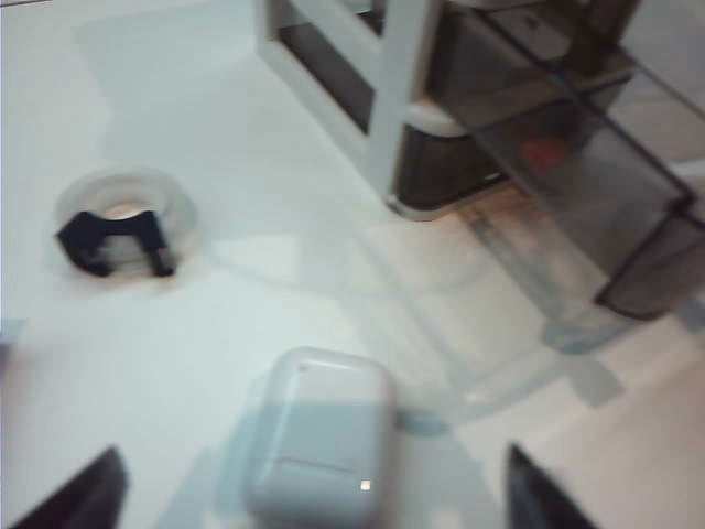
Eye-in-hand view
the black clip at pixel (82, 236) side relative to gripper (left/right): Left.
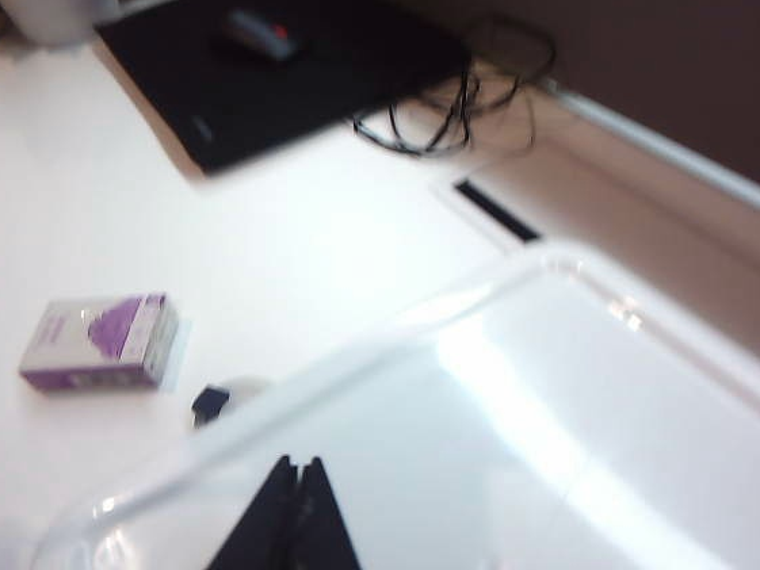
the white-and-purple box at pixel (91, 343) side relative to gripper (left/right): Left.
